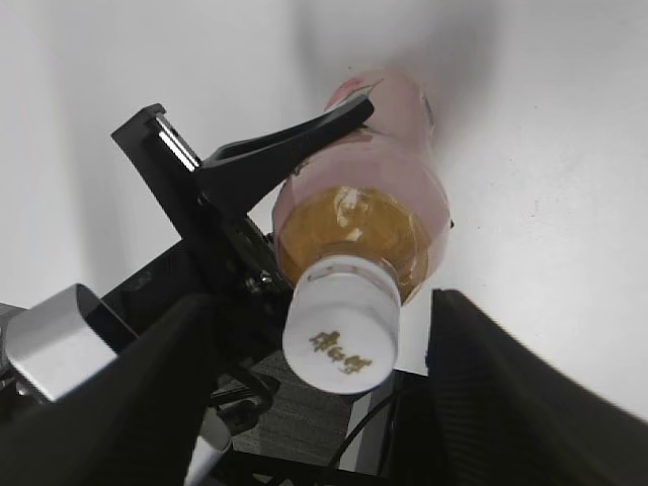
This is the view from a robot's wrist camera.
In the end effector's frame, what is the left/right and up/down move toward the bottle? Reply in plain English.
Needs 0.015 m right and 0.005 m up to point at the bottle.
In the end effector's frame, what is the left/right and up/down move toward the white cap? Reply in plain English.
Needs 0.005 m right and 0.011 m down to point at the white cap.
how far is the bottle in front of gripper along the direction its pointing
Tell me briefly.
Roughly 0.059 m ahead of the tips.
